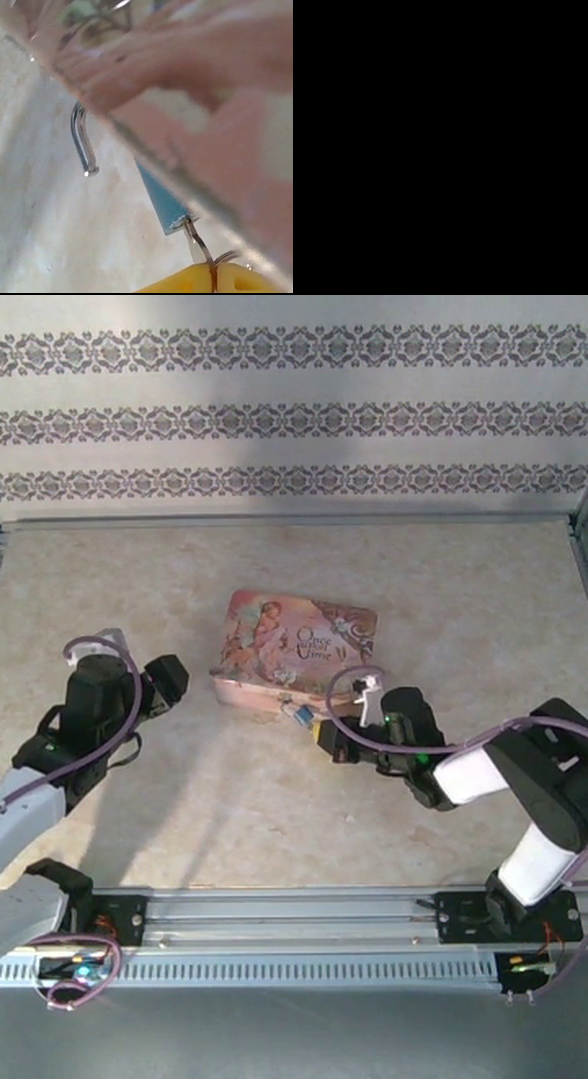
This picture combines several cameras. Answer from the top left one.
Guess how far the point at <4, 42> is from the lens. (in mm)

494 mm or so.

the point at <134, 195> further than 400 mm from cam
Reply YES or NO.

NO

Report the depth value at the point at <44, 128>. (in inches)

Estimated at 12.2 in.

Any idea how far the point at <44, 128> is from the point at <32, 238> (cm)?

It's about 8.0 cm.

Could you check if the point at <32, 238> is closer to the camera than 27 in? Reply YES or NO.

YES

